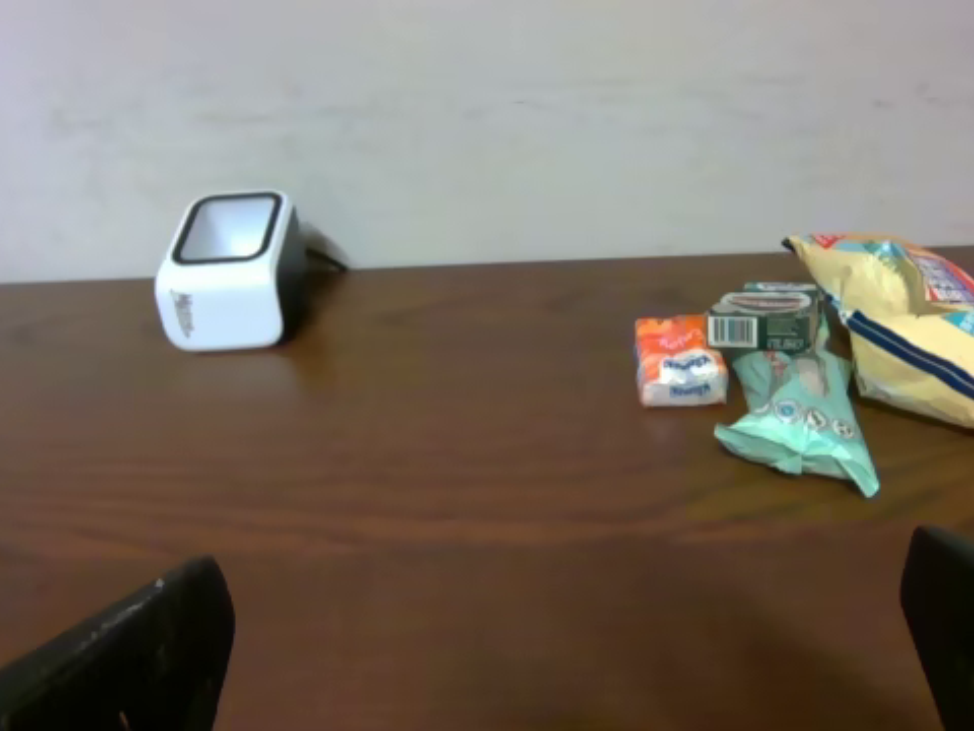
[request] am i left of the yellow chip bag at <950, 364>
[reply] yes
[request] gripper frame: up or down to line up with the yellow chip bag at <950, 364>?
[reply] Go down.
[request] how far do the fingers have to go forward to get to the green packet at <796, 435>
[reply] About 221 millimeters, forward only.
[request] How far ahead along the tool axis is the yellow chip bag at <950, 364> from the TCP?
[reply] Approximately 246 millimeters.
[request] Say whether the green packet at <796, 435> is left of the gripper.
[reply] no
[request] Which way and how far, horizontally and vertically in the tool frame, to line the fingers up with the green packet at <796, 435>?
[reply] You'd move 125 millimeters right and 103 millimeters down.
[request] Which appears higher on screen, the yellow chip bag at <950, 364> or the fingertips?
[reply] The yellow chip bag at <950, 364> is higher in the photo.
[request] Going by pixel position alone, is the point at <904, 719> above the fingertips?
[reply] No.
